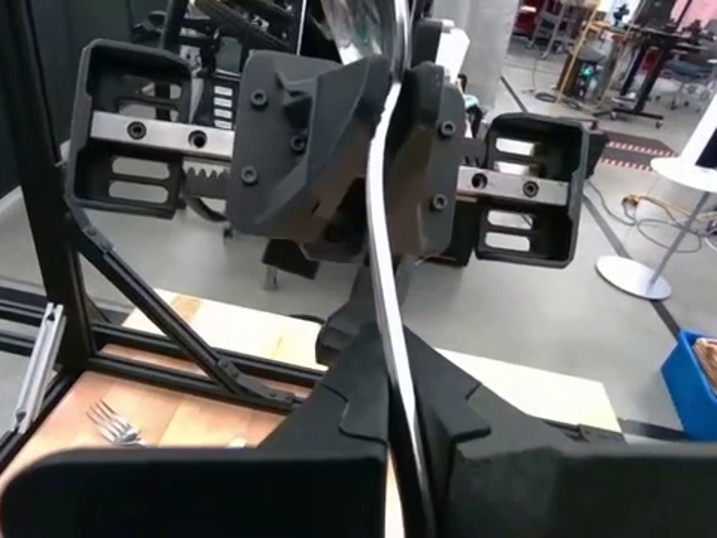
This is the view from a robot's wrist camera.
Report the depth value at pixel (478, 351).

The camera is 221.0 centimeters from pixel (478, 351).

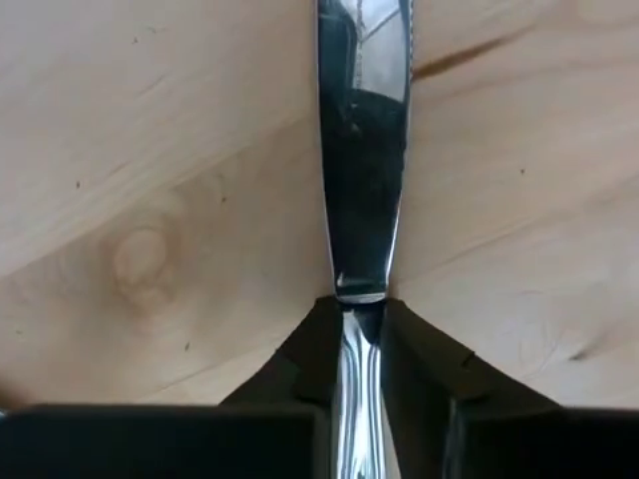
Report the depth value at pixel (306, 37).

The camera is 7.4 centimeters from pixel (306, 37).

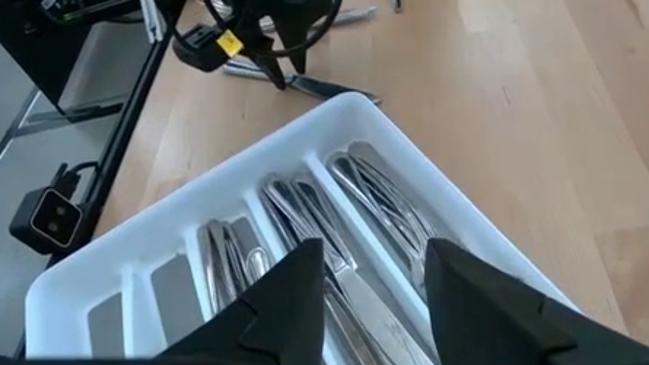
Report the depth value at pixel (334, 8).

The camera is 40.1 centimeters from pixel (334, 8).

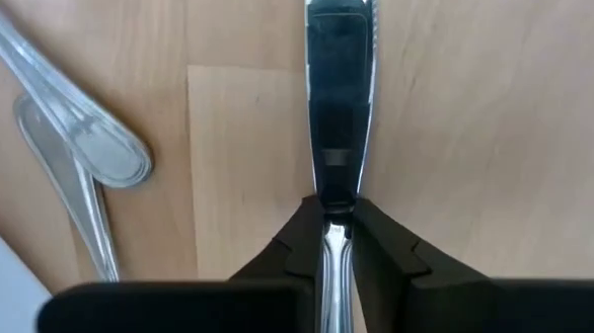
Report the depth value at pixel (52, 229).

The camera is 11.4 centimeters from pixel (52, 229).

